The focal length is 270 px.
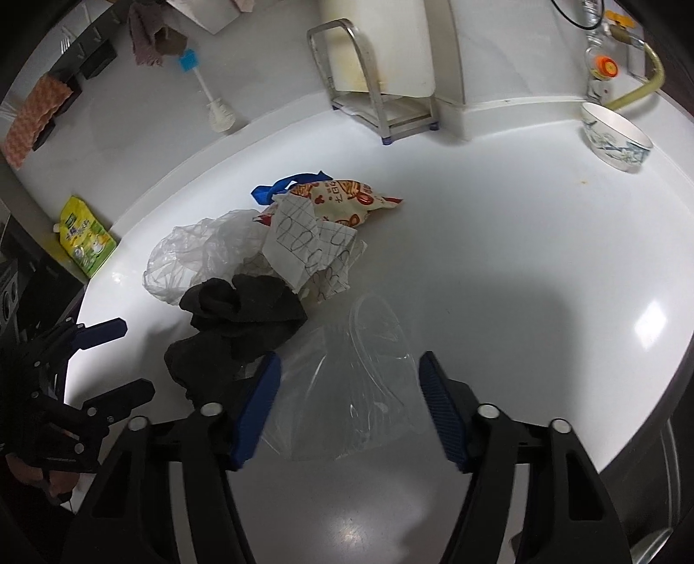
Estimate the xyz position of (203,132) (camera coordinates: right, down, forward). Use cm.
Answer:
(-26.1, -29.3, 36.2)

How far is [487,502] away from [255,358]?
0.481ft

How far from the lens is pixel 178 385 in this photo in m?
0.187

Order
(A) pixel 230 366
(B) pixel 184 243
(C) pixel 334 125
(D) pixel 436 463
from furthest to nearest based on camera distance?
(C) pixel 334 125 → (B) pixel 184 243 → (A) pixel 230 366 → (D) pixel 436 463

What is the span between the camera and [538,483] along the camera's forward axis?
4.9 cm

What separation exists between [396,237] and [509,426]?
16.4 cm

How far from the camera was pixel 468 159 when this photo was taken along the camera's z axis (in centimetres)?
23.4

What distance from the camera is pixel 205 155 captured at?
393 mm

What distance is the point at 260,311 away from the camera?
136 millimetres

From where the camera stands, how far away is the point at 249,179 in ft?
1.079

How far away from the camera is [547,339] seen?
0.432 ft

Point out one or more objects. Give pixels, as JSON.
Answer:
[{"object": "clear container", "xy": [378, 330]}]

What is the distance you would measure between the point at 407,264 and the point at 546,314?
10.5 centimetres

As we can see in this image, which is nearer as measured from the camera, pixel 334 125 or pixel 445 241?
pixel 445 241

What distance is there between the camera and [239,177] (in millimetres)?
345

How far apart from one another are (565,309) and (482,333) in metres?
0.067

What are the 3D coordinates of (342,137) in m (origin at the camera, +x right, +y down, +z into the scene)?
(-0.008, -0.217, 0.321)

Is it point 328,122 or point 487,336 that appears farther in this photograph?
point 328,122
